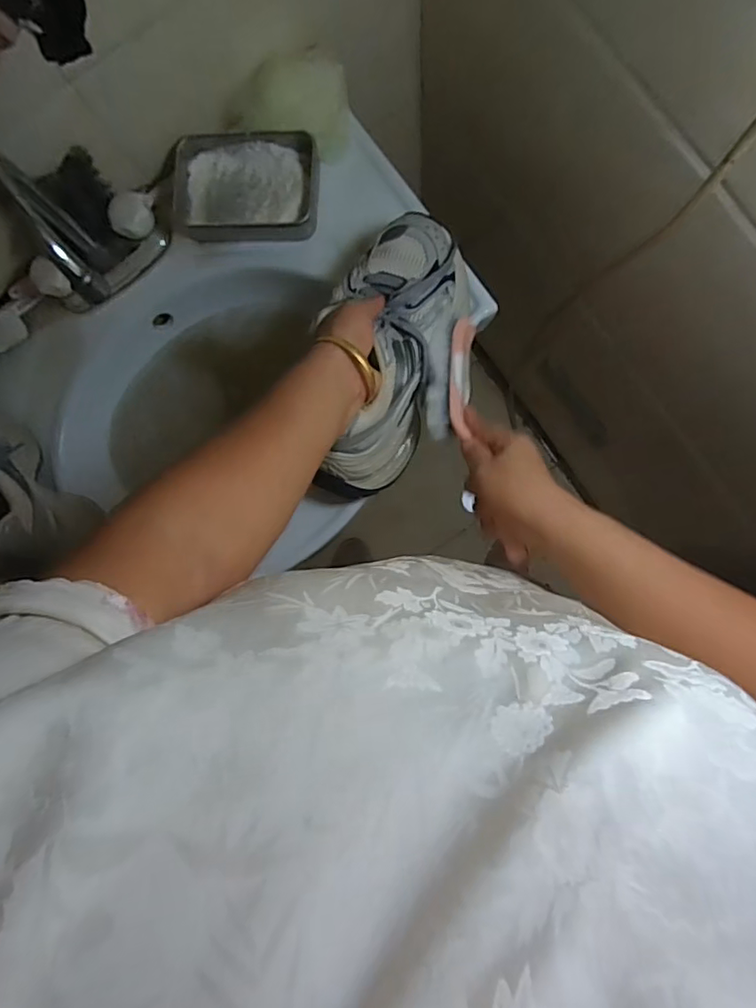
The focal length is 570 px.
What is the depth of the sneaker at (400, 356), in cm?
50.5
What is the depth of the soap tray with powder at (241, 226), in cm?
58.3
